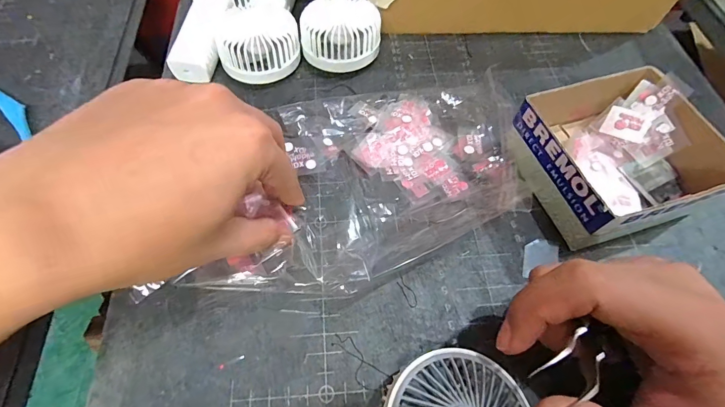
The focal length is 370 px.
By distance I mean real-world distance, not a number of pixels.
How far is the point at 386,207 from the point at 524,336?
12.1 centimetres

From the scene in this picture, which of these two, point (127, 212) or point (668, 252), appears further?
point (668, 252)

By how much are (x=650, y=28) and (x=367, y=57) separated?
258mm

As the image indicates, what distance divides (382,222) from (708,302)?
0.155 m

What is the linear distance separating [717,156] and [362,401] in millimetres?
255

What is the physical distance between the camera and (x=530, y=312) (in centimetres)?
15.0

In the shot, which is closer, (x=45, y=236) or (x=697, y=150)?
(x=45, y=236)

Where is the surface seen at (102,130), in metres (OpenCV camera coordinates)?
(-0.099, -0.028, 0.137)

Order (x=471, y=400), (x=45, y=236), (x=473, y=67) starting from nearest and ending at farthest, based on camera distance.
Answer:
(x=45, y=236) < (x=471, y=400) < (x=473, y=67)

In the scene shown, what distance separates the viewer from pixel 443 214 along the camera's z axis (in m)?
0.247

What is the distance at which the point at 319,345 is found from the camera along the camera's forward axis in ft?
0.693

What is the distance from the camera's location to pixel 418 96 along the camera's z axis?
29.8 centimetres

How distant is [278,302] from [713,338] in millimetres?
191

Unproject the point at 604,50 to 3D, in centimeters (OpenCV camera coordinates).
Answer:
(21.3, -13.6, 33.3)

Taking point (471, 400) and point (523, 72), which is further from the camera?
point (523, 72)

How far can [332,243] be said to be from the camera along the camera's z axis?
23.7 centimetres

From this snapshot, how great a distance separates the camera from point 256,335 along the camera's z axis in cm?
21.2

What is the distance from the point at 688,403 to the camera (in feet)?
0.477

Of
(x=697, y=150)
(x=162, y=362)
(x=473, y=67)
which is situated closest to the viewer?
(x=162, y=362)

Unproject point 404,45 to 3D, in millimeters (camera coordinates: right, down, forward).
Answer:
(37, -141, 328)

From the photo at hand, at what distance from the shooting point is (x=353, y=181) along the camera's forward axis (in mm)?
258

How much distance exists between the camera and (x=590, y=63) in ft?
1.059

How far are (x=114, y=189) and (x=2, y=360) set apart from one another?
0.154m
